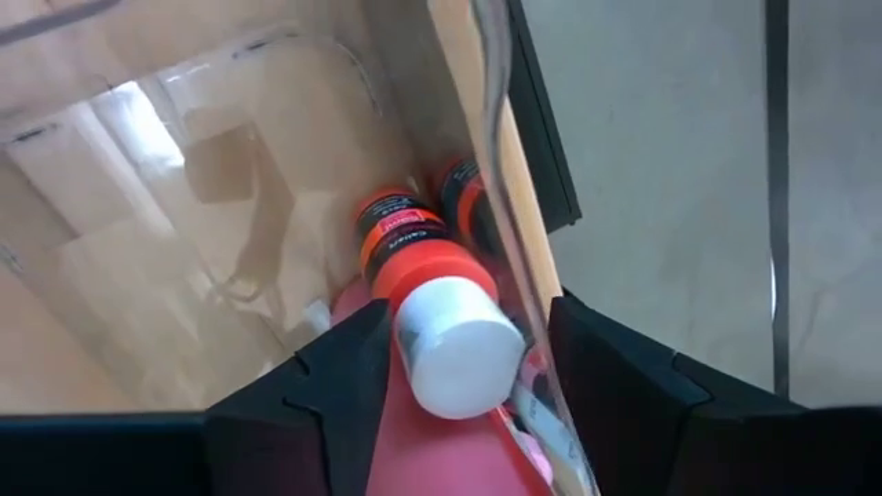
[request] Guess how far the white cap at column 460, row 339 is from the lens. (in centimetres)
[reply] The estimated depth of the white cap at column 460, row 339 from the camera is 10 cm.
